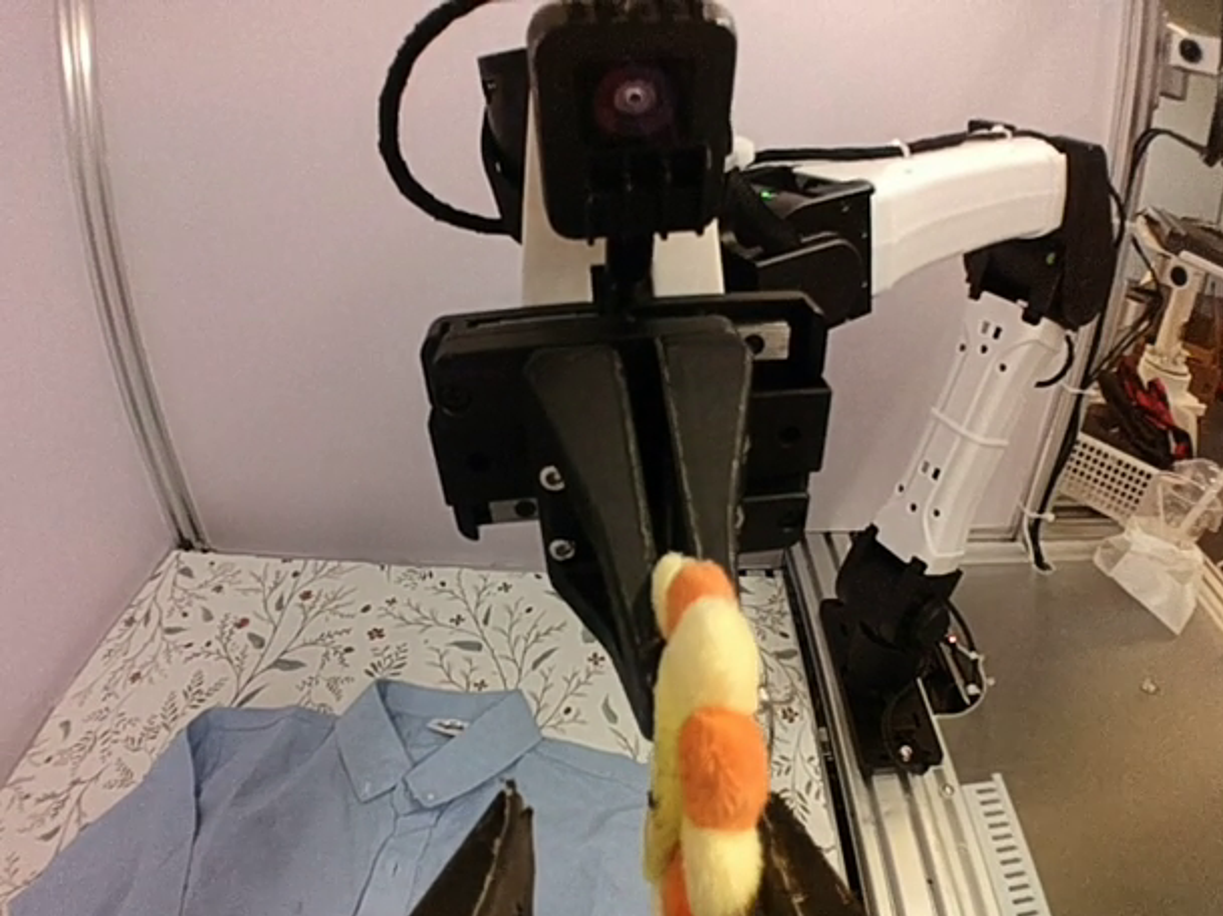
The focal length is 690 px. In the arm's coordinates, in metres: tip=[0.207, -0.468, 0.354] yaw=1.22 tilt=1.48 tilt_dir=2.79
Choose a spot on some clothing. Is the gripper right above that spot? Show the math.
Clothing: at (284, 834)
Going straight down, the gripper lands at: (638, 819)
Error right in the image ~ -0.246 m
Error up in the image ~ 0.155 m (measured parallel to the ground, though from here the point appears below the landing spot)
Image right, in the arm's axes = (cos(yaw), sin(yaw)) = (cos(1.22), sin(1.22)) = (0.344, 0.939)
Image up, in the arm's axes = (-sin(yaw), cos(yaw)) = (-0.939, 0.344)
Move = error right * image right + error up * image up = -0.246 * (0.344, 0.939) + 0.155 * (-0.939, 0.344) = (-0.230, -0.178) m
Goal = tip + move = (0.207, -0.468) + (-0.230, -0.178) = (-0.023, -0.646) m
Length of the move = sqrt((-0.230)**2 + (-0.178)**2) = 0.291 m
Lined up (within 0.02 m)? 0.291 >= 0.02, so no
